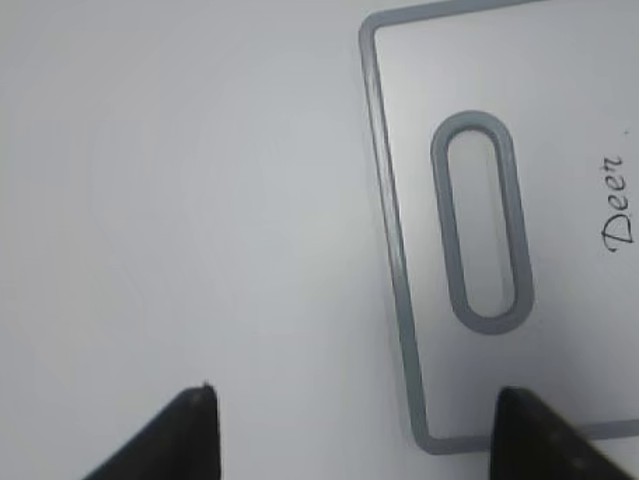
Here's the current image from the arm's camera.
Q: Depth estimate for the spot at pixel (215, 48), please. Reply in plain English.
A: About 0.357 m.
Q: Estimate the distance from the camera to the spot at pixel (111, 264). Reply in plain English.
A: Approximately 0.365 m.
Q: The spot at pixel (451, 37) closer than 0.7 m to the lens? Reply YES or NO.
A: YES
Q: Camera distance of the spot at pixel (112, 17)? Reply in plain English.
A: I'd say 0.365 m.
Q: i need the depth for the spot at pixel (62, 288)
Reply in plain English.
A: Somewhere near 0.369 m.
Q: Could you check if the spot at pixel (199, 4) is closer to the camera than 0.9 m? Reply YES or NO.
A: YES
